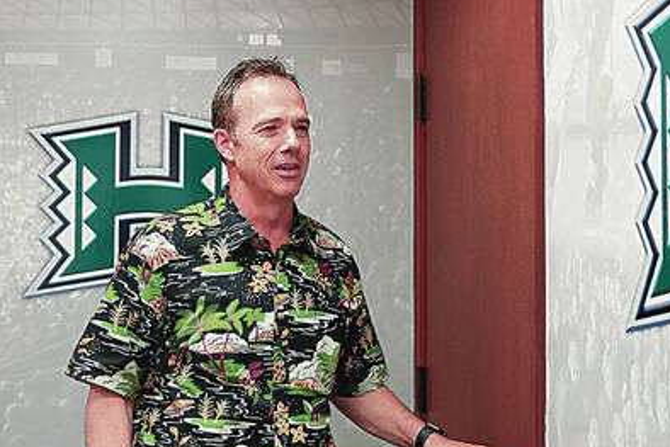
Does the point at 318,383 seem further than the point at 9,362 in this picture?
No

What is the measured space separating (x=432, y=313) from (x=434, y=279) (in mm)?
98

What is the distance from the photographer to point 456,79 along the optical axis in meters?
2.61

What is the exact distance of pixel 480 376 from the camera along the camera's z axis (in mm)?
2404

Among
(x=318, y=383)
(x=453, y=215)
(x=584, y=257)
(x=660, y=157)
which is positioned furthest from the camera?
(x=453, y=215)

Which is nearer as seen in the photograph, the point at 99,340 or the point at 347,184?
the point at 99,340

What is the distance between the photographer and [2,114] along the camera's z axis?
2.88 metres

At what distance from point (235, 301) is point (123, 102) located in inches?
42.5

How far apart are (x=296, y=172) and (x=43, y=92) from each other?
114 cm

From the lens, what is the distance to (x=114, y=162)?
2.92 metres

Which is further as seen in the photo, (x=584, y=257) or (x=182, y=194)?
(x=182, y=194)

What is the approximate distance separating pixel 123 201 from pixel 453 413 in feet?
3.56

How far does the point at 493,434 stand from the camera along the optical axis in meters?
2.27

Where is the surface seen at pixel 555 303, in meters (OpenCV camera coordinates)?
(0.41, 0.15, 1.90)

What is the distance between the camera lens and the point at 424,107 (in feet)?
9.66

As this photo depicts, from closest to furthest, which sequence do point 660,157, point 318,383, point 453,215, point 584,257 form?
point 660,157 → point 584,257 → point 318,383 → point 453,215

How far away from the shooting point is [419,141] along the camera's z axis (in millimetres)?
2979

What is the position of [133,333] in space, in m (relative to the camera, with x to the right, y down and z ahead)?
(-0.38, 0.21, 2.02)

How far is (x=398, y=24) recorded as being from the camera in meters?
3.01

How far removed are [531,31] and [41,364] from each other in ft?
5.53

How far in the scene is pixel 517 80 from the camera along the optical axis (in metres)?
2.11

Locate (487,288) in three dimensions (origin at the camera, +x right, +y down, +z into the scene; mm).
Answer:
(346, 146, 2355)

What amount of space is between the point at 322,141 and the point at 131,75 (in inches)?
22.3
